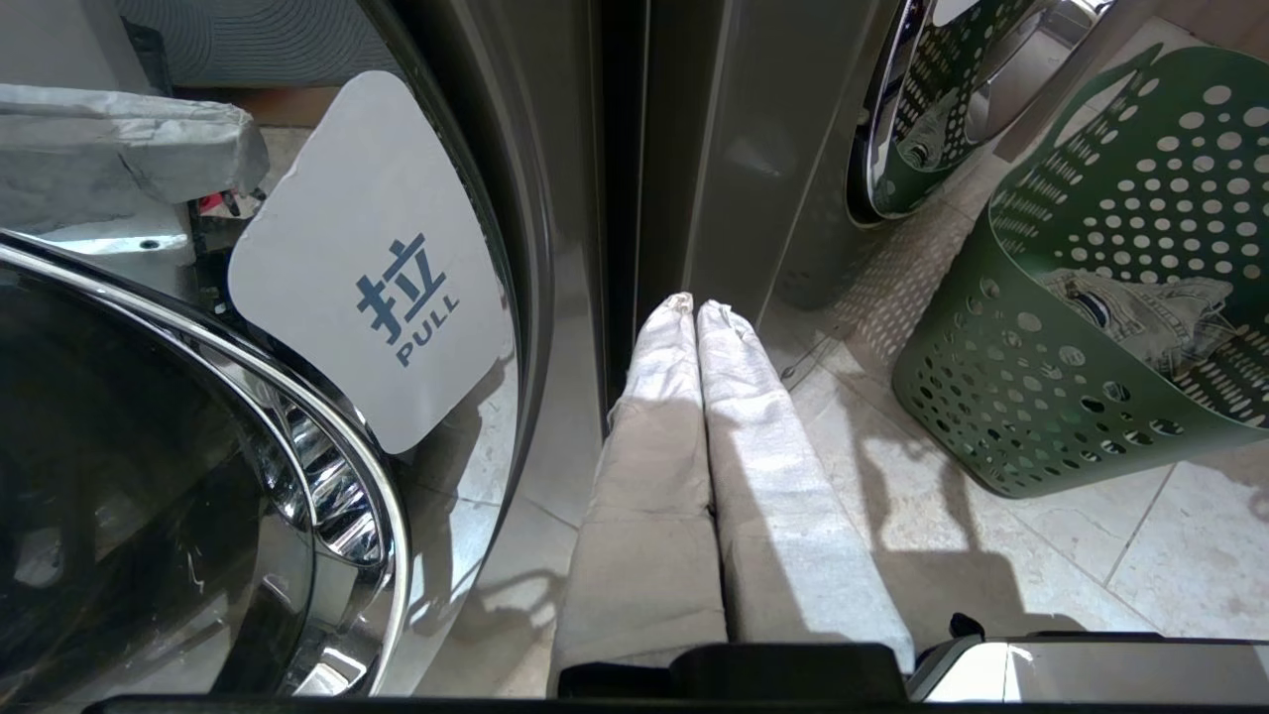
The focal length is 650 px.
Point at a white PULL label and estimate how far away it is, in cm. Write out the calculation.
Location: (367, 268)
Opposite edges: (299, 354), (461, 181)
Size in pixels = sqrt((461 - 299)^2 + (354 - 181)^2) = 237 px
Physical size ≈ 5.3 cm
Distance = focal length * physical size / size in pixels = 650 * 5.3 / 237 = 14.5 cm
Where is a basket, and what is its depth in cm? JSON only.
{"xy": [1041, 397], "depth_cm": 55.7}
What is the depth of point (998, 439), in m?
0.65
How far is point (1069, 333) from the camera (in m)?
0.49
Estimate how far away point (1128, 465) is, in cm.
55.7
